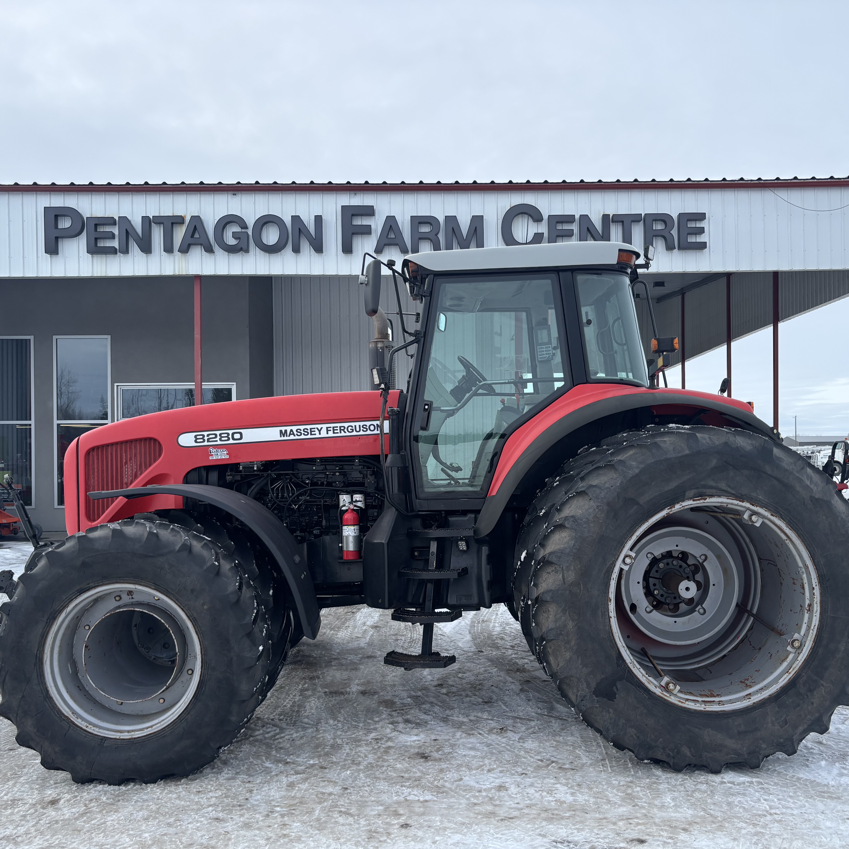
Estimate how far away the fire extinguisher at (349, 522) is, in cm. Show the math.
Endpoints: (351, 494), (351, 560)
Real span ≈ 33.7 cm
Span in pixels = 560 − 494 = 66 px
Focal length ≈ 710 px
Depth = focal length × real span ÷ span in pixels = 710 × 33.7 ÷ 66 = 362.5 cm
